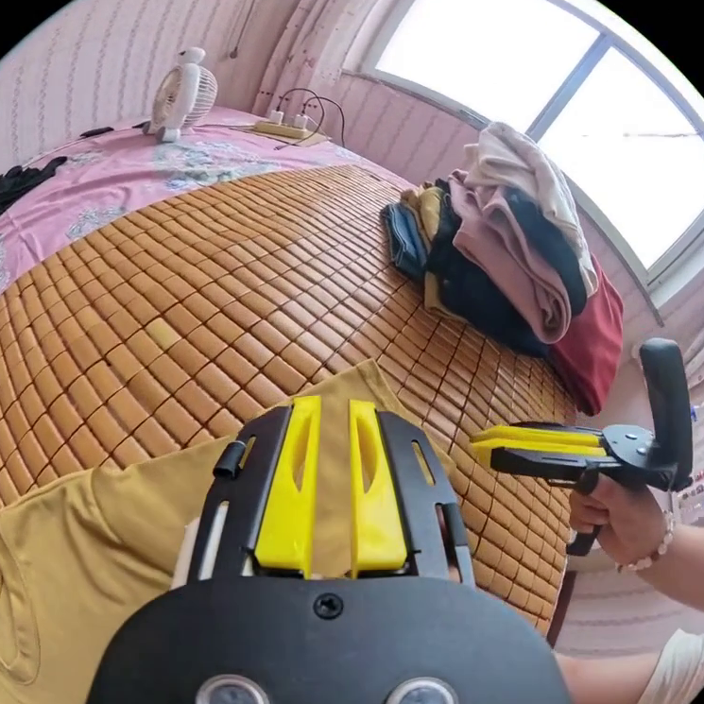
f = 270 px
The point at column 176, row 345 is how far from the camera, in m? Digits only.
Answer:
0.22
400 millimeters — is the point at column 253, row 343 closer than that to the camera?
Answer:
yes
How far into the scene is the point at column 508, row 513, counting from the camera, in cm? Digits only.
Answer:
24
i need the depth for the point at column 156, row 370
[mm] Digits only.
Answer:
197
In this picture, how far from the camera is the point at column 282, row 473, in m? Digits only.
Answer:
0.08
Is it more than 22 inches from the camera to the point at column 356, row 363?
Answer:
no
